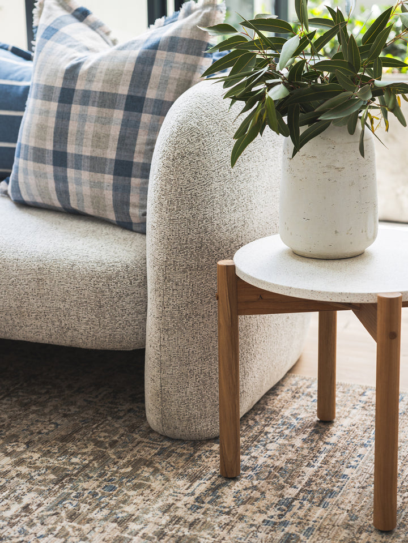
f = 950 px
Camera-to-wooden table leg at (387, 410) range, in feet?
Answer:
5.7
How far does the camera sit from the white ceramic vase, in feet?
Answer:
6.0
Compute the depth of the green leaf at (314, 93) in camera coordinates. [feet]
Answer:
5.8
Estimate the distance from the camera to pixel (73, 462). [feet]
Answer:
6.7
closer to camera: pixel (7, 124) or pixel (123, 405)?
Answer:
pixel (123, 405)
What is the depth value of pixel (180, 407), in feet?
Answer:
6.9
